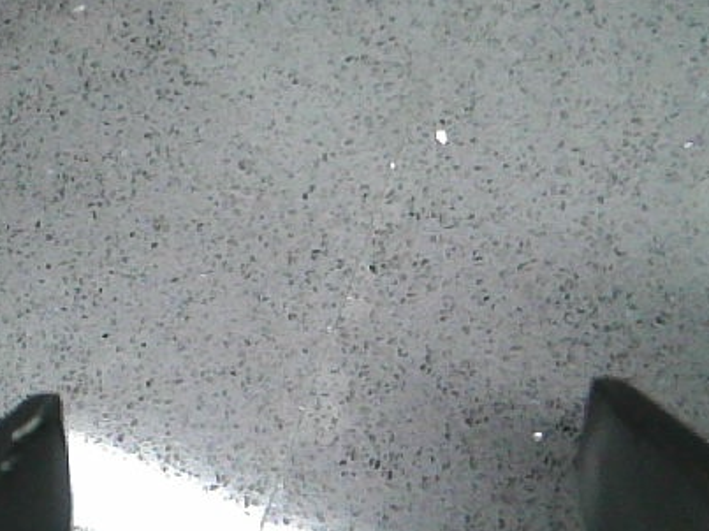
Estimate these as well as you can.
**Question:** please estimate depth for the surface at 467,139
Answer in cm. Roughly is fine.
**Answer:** Around 32 cm

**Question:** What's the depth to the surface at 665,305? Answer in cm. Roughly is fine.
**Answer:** Around 29 cm

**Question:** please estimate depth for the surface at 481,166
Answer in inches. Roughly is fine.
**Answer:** Around 12 in

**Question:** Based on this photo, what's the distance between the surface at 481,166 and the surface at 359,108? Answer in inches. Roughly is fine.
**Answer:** Around 2 in

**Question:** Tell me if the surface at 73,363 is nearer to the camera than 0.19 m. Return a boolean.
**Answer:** False

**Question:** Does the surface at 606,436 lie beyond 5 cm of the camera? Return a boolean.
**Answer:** True

